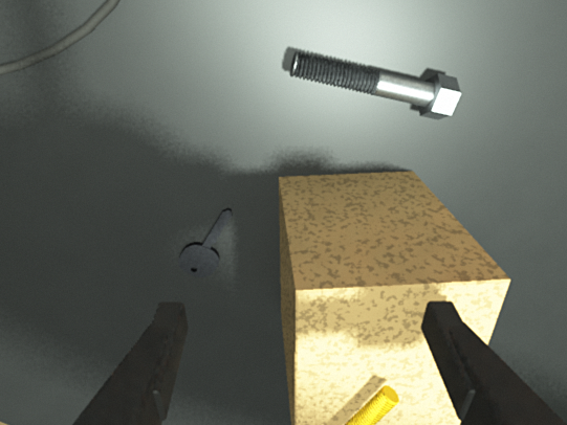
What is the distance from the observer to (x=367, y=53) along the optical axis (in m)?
0.187

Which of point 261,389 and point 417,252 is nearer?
point 417,252

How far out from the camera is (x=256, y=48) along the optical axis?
0.595 feet

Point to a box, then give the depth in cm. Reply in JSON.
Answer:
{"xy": [374, 304], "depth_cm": 14.1}

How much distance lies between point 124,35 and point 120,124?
4.4 cm

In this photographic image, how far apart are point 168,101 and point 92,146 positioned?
0.160ft

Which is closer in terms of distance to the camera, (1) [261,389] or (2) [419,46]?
(2) [419,46]

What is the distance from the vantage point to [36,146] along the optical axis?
197 mm

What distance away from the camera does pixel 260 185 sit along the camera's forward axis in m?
0.219

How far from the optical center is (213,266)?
0.792 feet

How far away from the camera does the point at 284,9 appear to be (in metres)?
0.174

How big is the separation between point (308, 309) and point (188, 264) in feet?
0.397

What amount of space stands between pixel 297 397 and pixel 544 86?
198 millimetres

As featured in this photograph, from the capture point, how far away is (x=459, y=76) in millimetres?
196

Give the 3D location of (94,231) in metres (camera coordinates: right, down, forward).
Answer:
(-0.113, 0.011, 0.226)

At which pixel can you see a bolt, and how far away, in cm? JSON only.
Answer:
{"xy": [360, 422], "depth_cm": 16.0}

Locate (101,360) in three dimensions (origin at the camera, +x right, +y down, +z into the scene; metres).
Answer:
(-0.134, 0.109, 0.282)

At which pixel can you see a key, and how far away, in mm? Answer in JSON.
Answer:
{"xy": [203, 250], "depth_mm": 235}

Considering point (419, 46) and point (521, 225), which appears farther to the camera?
point (521, 225)

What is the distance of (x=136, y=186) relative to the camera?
0.213 m
